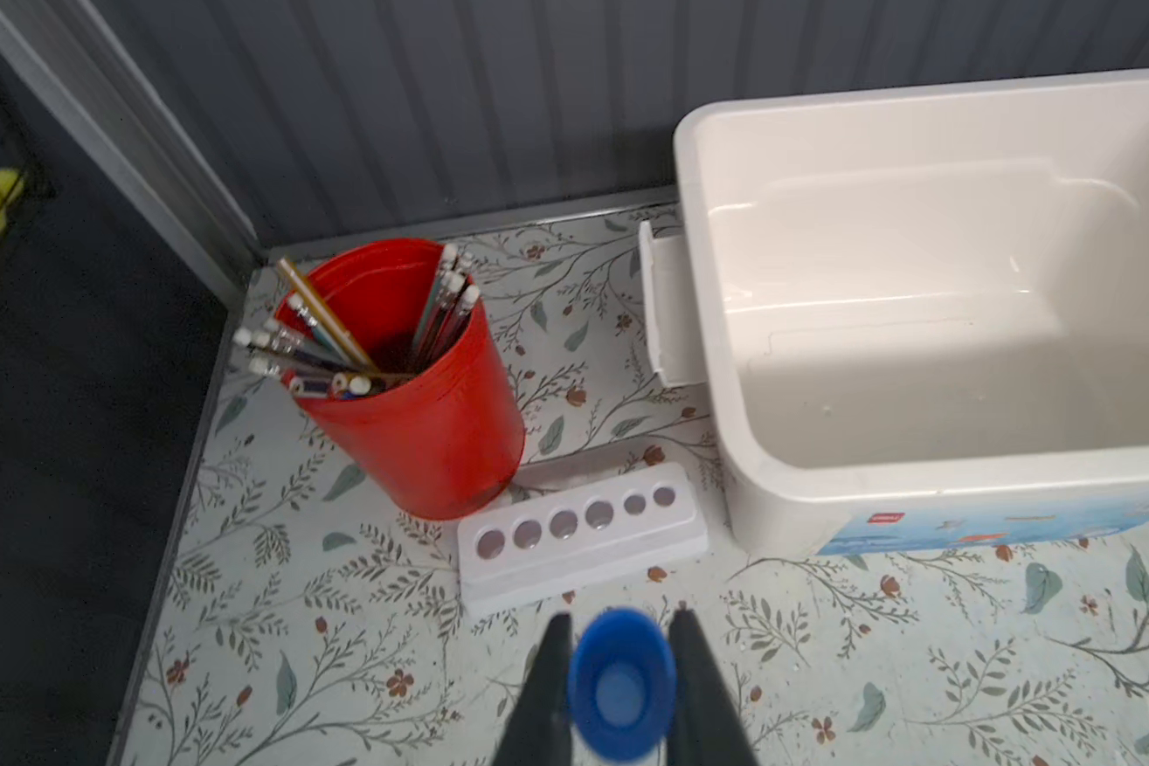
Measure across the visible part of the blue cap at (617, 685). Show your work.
Real size: about 1.4 cm
Opposite edges: (567, 685), (674, 685)
Size in pixels = 674 - 567 = 107 px
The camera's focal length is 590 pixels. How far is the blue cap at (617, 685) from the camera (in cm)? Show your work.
Depth = focal length * real size / size in pixels = 590 * 1.4 / 107 = 7.7 cm
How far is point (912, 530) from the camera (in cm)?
31.1
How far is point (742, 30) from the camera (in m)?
0.49
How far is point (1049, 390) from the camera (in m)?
0.43
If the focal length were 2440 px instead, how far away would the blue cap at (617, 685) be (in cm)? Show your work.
Depth = focal length * real size / size in pixels = 2440 * 1.4 / 107 = 31.9 cm
